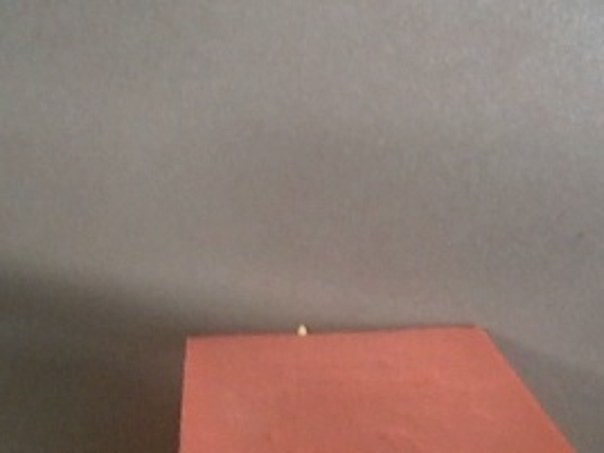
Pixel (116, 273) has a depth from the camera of 17.6 centimeters.
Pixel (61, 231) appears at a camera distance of 17.3 centimeters.
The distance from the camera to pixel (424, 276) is 18.0 centimeters.
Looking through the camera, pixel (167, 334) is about 17.9 centimeters away.
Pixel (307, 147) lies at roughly 17.2 centimeters from the camera.
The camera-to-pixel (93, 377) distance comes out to 18.0 centimeters.
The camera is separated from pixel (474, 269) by 18.0 centimeters.
